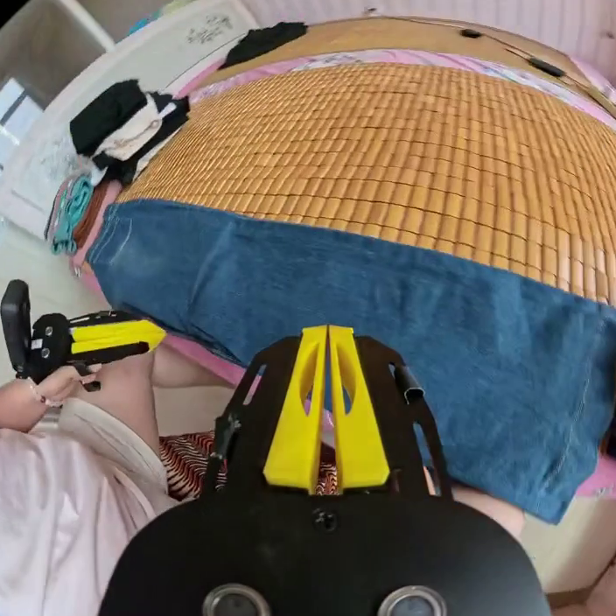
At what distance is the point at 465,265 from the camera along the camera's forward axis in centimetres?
26.6

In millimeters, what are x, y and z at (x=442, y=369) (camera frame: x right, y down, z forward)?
(152, 68, 248)

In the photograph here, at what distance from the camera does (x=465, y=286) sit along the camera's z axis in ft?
0.856

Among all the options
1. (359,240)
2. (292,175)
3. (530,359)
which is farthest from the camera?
(292,175)

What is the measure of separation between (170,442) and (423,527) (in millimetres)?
601

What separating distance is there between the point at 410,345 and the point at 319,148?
17.30 inches

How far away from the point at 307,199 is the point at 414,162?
20.3 centimetres

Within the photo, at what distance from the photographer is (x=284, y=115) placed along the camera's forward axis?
0.564 metres

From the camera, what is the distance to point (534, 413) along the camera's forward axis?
0.187 meters

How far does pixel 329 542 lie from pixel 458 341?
0.272m

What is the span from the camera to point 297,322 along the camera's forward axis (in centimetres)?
33.0

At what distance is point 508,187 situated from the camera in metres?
0.298

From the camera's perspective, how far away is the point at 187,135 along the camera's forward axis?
2.437ft

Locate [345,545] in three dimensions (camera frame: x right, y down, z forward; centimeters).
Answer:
(0.7, 4.8, 3.5)

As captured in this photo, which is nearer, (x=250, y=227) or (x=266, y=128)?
(x=250, y=227)

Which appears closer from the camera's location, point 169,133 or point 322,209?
point 322,209

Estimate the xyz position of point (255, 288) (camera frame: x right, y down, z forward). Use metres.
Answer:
(-0.080, -0.031, 0.374)

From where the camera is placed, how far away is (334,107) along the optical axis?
0.513m

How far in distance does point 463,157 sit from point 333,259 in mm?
316

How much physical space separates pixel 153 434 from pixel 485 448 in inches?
21.77

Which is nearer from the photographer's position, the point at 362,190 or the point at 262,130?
the point at 362,190

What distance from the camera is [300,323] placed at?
1.078 feet

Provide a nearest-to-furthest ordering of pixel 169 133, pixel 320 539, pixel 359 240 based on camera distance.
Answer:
pixel 320 539
pixel 359 240
pixel 169 133
